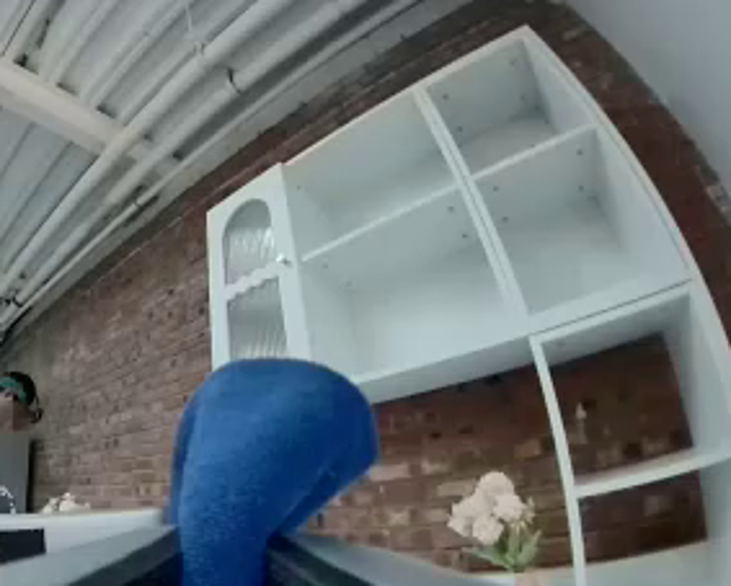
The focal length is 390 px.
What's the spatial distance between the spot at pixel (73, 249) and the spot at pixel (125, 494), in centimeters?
147
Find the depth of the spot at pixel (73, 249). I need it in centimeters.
186
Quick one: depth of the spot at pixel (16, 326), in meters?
2.60
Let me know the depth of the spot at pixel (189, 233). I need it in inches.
68
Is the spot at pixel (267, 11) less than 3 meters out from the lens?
Yes.
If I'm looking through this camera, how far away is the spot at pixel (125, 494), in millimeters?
1358
